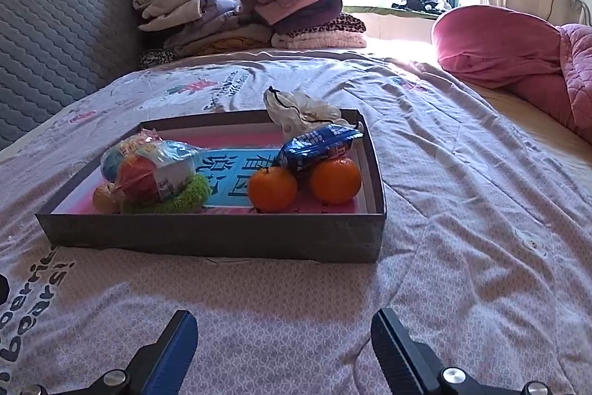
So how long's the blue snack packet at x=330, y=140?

0.072 meters.

